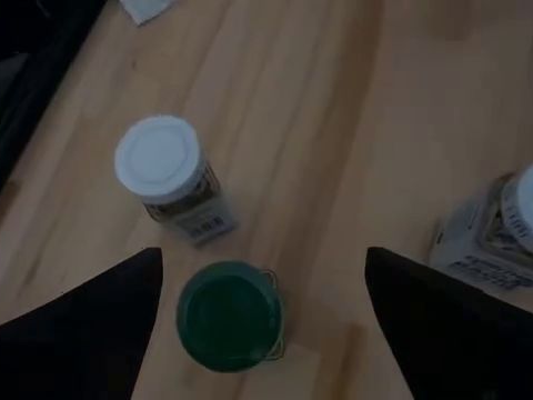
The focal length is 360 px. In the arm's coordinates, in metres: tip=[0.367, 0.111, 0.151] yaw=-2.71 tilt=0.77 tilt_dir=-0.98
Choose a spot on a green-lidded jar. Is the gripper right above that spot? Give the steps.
Green-lidded jar: at (230, 313)
Going straight down, the gripper lands at: (275, 290)
Error right in the picture ≈ -0.019 m
Error up in the picture ≈ -0.009 m
Picture right, in the arm's axes = (cos(yaw), sin(yaw)) = (cos(-2.71), sin(-2.71)) = (-0.908, -0.418)
Picture up, in the arm's axes = (-sin(yaw), cos(yaw)) = (0.418, -0.908)
Move = error right · picture right + error up · picture up = -0.019 · (-0.908, -0.418) + (-0.009) · (0.418, -0.908) = (0.013, 0.016) m
New position = tip + move = (0.367, 0.111) + (0.013, 0.016) = (0.380, 0.127) m
Distance to move = √(0.013² + 0.016²) = 0.021 m
Lined up (within 0.02 m)? 0.021 ≥ 0.02, so no
